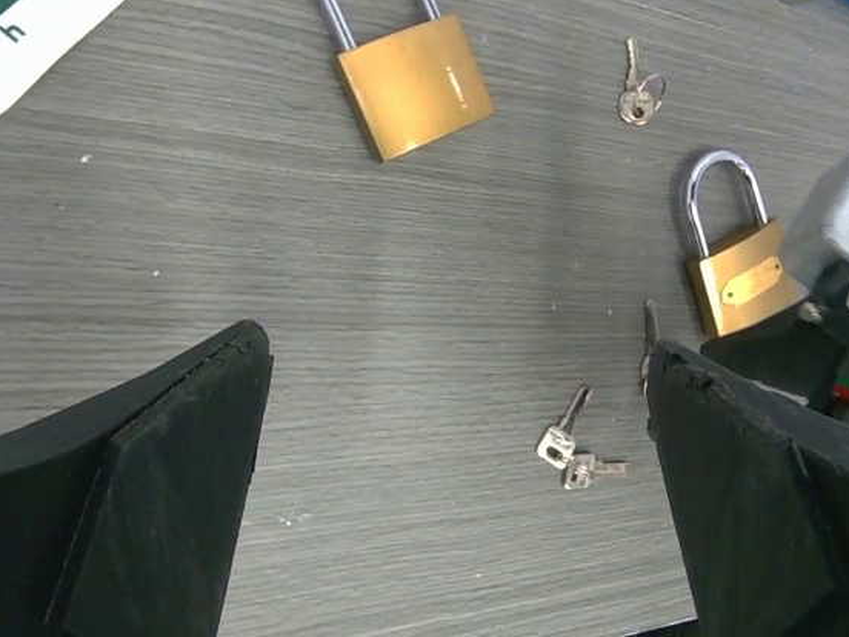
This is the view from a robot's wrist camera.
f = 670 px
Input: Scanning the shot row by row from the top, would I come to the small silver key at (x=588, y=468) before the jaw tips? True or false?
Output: False.
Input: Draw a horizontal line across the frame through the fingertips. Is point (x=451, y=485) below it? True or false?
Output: True.
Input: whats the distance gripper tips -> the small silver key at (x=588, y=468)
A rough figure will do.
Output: My estimate: 21 cm.
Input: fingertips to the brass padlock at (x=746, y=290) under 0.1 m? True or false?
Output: False
